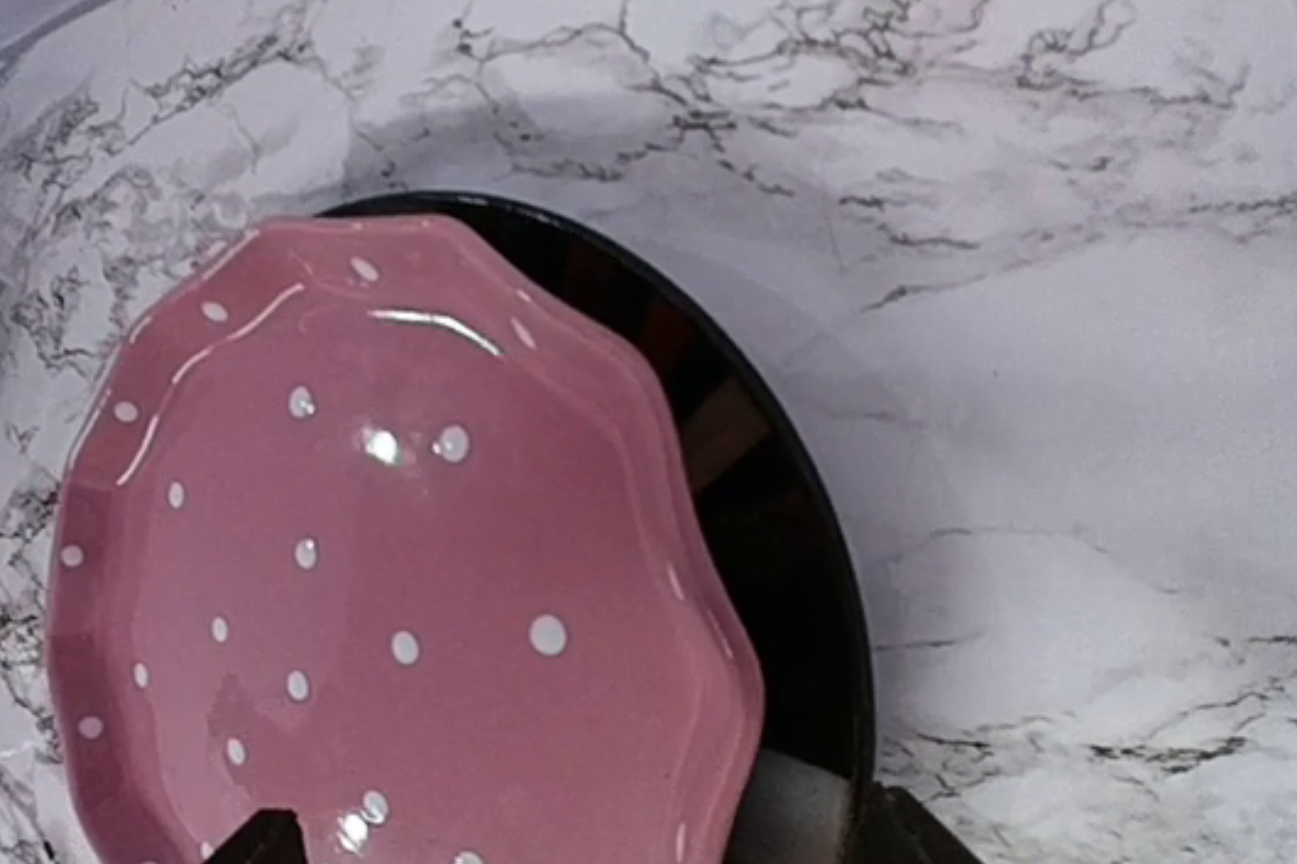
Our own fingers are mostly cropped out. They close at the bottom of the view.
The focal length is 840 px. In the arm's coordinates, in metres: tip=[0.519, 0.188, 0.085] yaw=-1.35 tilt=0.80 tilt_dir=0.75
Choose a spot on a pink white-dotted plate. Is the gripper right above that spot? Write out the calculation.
Pink white-dotted plate: pixel (390, 591)
Going straight down, the gripper lands at: (680, 790)
Gap right in the image ≈ -0.062 m
Gap up in the image ≈ 0.032 m
Image right, in the arm's axes = (cos(yaw), sin(yaw)) = (cos(-1.35), sin(-1.35)) = (0.219, -0.976)
Image up, in the arm's axes = (-sin(yaw), cos(yaw)) = (0.976, 0.219)
Move = gap right * image right + gap up * image up = -0.062 * (0.219, -0.976) + 0.032 * (0.976, 0.219) = (0.018, 0.068) m
Target = tip + move = (0.519, 0.188) + (0.018, 0.068) = (0.537, 0.256) m
Distance to move = sqrt(0.018^2 + 0.068^2) = 0.070 m
Lined up (within 0.02 m)? 0.070 >= 0.02, so no
